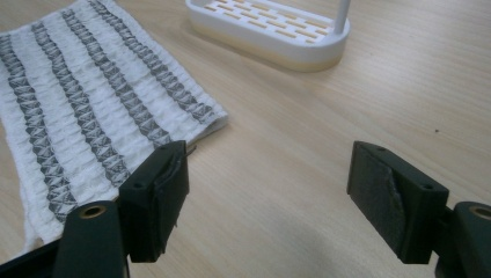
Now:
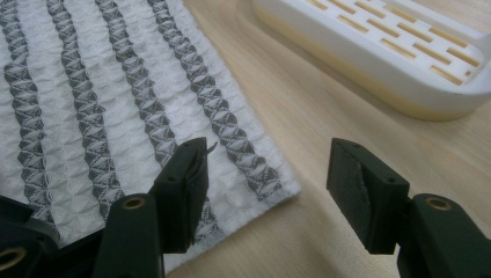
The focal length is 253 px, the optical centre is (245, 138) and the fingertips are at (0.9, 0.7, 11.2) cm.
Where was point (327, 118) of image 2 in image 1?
[245, 80]
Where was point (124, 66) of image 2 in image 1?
[101, 68]
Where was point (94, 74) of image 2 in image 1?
[79, 75]
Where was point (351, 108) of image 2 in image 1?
[262, 73]
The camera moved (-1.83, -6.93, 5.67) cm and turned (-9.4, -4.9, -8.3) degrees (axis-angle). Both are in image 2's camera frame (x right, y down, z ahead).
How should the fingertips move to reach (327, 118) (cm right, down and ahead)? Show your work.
Same point in image 1: (245, 80)
Lens distortion: small
Corrected for the turn = (245, 80) rotated by (9.4, 4.9, 8.3) degrees = (279, 36)
Shift in y = 36 - 118 = -82 px
Pixels from centre = 36 - 138 = -102 px
Depth = (focal length * move down - pixels from centre * move ahead) / shift = (253 * (-6.93) - (-102) * 5.67) / (-82) = (-1753.29 - (-578.34)) / (-82) = -1174.95 / (-82) = 14.3 cm
Right of the camera = (x - centre x) * depth / focal length = (327 - 245) * 14.3 / 253 = 4.6 cm
Down from the camera = (y - centre y) * depth / focal length = (118 - 138) * 14.3 / 253 = -1.1 cm
From the fingertips = (right, down, depth) - fingertips = (4.6, -1.1, 14.3) - (0.9, 0.7, 11.2) = (3.7, -1.8, 3.1) cm
Between the fingers? no
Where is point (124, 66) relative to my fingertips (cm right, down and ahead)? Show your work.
Same point in image 1: (101, 68)
Lens distortion: small
Corrected for the turn = (101, 68) rotated by (9.4, 4.9, 8.3) degrees = (135, 5)
Shift in y = 5 - 66 = -61 px
Pixels from centre = 5 - 138 = -133 px
Depth = (focal length * move down - pixels from centre * move ahead) / shift = (253 * (-6.93) - (-133) * 5.67) / (-61) = (-1753.29 - (-754.11)) / (-61) = -999.18 / (-61) = 16.4 cm
Right of the camera = (x - centre x) * depth / focal length = (124 - 245) * 16.4 / 253 = -7.8 cm
Down from the camera = (y - centre y) * depth / focal length = (66 - 138) * 16.4 / 253 = -4.7 cm
From the fingertips = (right, down, depth) - fingertips = (-7.8, -4.7, 16.4) - (0.9, 0.7, 11.2) = (-8.7, -5.4, 5.2) cm
Between the fingers? no
